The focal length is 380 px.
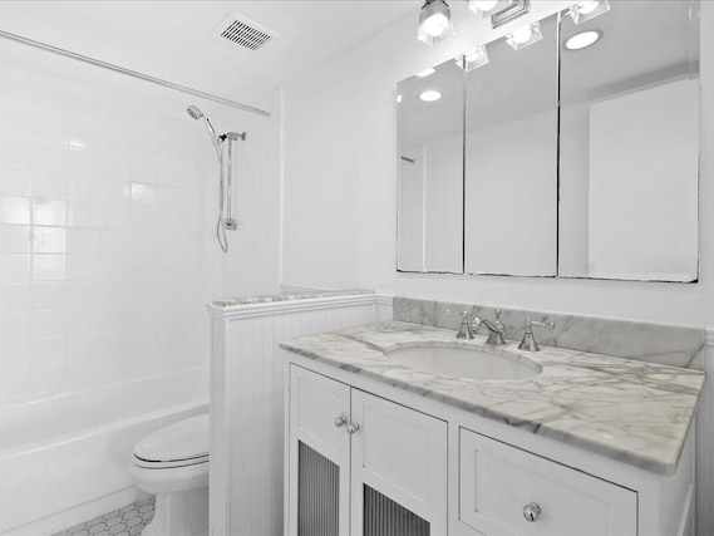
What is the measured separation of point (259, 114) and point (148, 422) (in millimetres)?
1899

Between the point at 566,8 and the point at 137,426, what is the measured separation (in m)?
2.58

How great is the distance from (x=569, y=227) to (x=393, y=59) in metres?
1.09

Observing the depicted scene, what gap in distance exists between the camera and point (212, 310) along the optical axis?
53.1 inches

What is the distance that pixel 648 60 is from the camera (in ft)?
3.46

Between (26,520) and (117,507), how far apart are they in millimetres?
362

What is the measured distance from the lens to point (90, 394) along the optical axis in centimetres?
234

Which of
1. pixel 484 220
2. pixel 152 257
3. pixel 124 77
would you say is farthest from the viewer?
pixel 152 257

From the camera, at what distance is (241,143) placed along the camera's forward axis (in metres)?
2.68

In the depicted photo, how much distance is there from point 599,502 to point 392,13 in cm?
183

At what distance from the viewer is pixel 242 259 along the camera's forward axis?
8.86ft

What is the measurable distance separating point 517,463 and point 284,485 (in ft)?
3.26

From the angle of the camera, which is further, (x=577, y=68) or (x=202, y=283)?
(x=202, y=283)

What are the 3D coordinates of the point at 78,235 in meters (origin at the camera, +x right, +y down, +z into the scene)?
(-1.68, -0.20, 2.32)

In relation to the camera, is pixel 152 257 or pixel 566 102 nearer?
pixel 566 102

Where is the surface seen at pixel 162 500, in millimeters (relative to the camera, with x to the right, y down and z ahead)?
(-831, 993, 1641)

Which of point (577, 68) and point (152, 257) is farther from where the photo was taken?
point (152, 257)

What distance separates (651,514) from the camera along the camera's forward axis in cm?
55

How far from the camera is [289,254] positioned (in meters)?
2.31

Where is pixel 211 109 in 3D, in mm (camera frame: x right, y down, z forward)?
(-1035, -1126, 2725)

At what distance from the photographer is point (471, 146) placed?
1.45 m

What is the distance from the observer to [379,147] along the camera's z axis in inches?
69.7

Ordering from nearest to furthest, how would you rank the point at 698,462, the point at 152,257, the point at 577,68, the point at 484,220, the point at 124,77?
the point at 698,462 < the point at 577,68 < the point at 484,220 < the point at 124,77 < the point at 152,257
